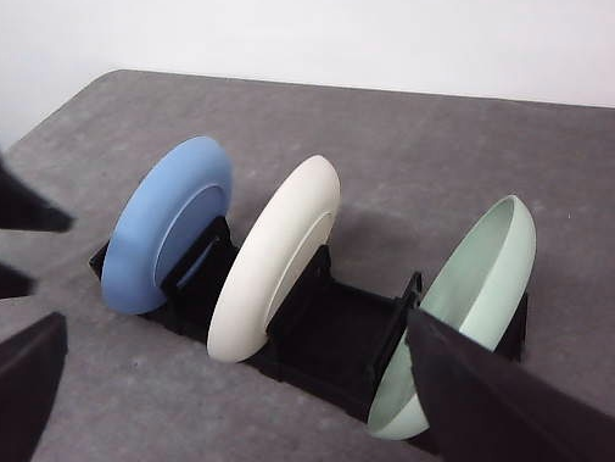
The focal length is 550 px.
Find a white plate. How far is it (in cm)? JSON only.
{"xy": [294, 223], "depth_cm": 41.8}
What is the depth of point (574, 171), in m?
0.603
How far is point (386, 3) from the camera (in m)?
0.732
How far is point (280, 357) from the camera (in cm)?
50.2
